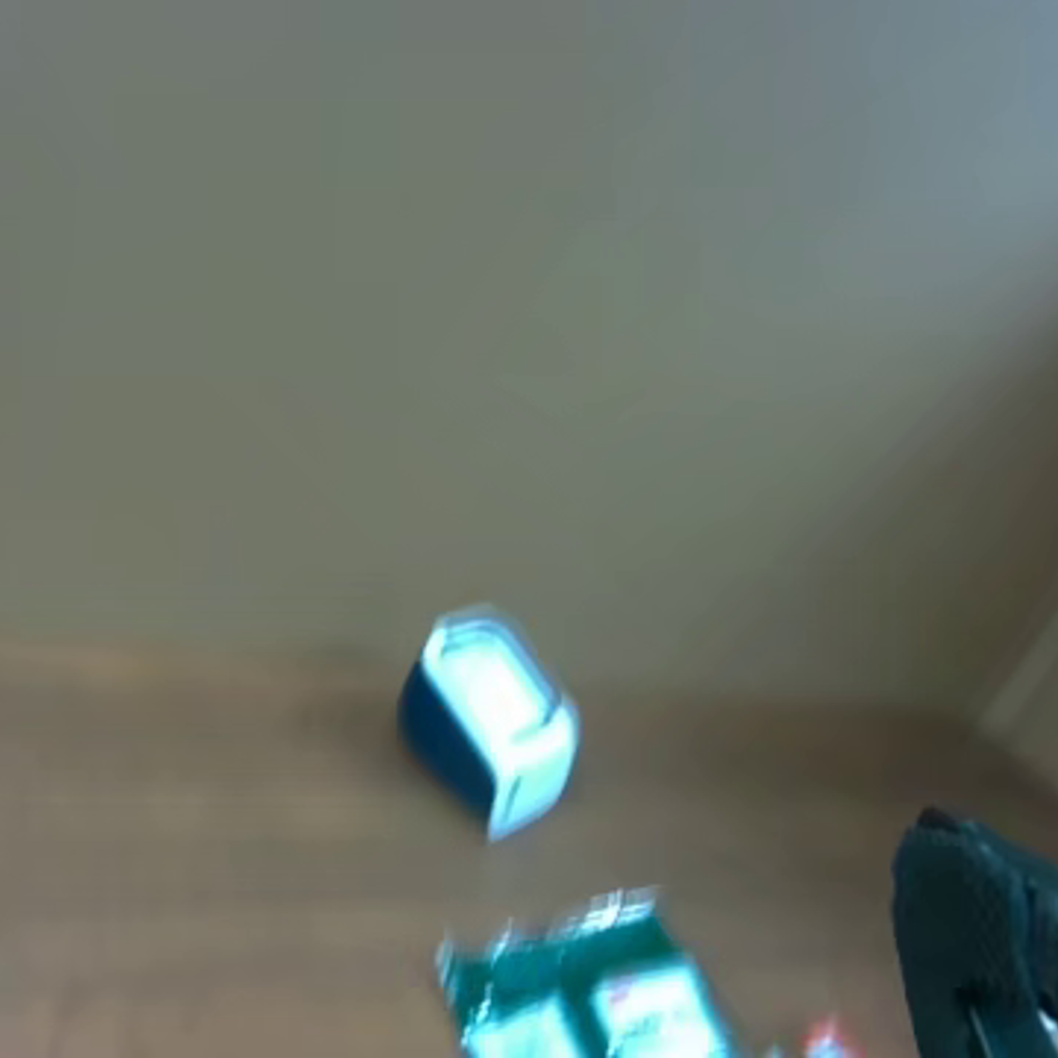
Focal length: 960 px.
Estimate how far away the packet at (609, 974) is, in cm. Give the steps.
Real size: about 14.2 cm
Edge pixels: (442, 974), (700, 974)
Size in the image = 700 - 442 = 258 px
Distance = focal length * real size / size in the image = 960 * 14.2 / 258 = 52.8 cm
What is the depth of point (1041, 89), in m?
0.659
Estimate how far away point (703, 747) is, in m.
0.810
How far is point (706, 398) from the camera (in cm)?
71.8
